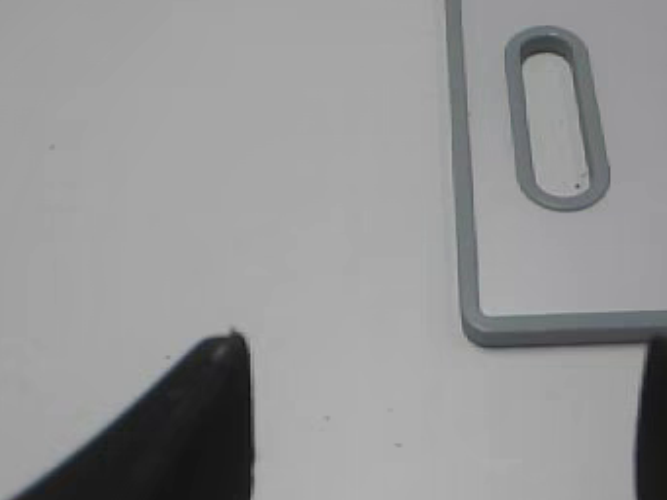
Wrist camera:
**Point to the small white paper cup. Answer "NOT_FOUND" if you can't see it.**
NOT_FOUND

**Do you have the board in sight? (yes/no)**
yes

